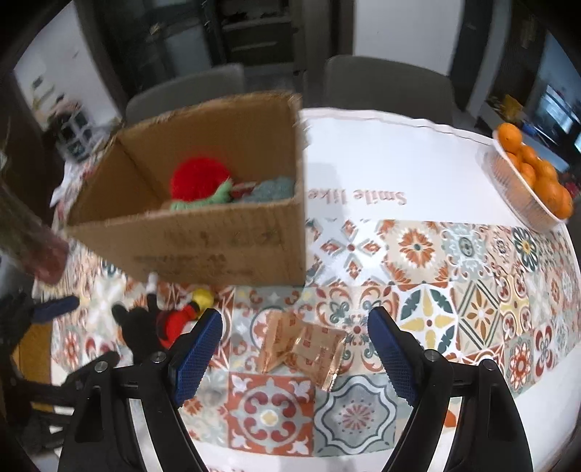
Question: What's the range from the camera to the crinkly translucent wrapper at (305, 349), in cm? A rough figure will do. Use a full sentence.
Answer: In camera coordinates, the crinkly translucent wrapper at (305, 349) has a depth of 19 centimeters.

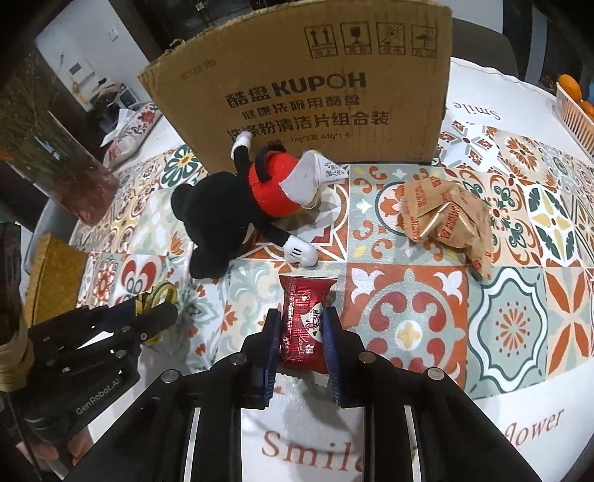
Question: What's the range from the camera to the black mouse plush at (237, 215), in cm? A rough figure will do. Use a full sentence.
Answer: In camera coordinates, the black mouse plush at (237, 215) has a depth of 15 centimeters.

